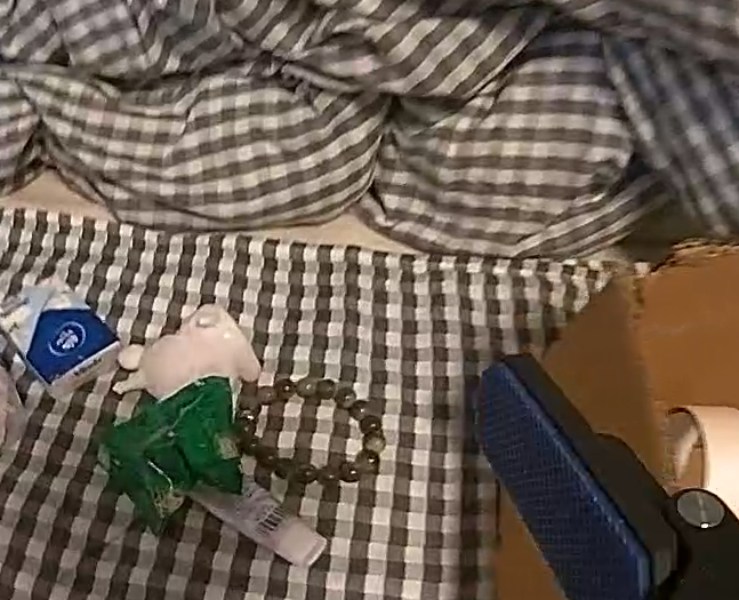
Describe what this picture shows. A bead bracelet, a crumpled green packet, a pale tube, a small pale toy-like object and a blue and white carton lie on checked fabric, with bunched checked bedding behind and a cardboard box at the right.
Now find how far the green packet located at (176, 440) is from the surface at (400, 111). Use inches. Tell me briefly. 10.7 inches or so.
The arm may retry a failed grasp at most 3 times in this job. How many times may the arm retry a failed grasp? It may retry a failed grasp at most 3 times.
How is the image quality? The image is somewhat soft and grainy, with dim, warm indoor lighting.
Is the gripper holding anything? No, nothing appears to be held.
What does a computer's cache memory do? It keeps frequently used data close to the processor so it can be reached faster.
